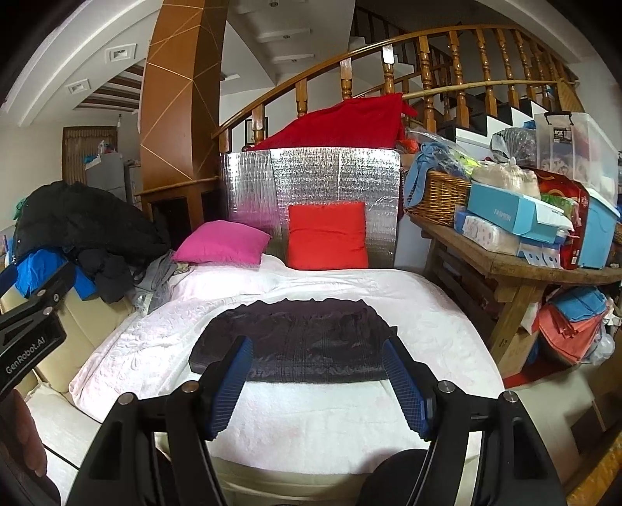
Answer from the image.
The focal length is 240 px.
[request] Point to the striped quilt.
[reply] I can't find the striped quilt in this picture.
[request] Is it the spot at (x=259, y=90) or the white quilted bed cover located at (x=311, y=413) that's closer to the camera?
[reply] That would be the white quilted bed cover located at (x=311, y=413).
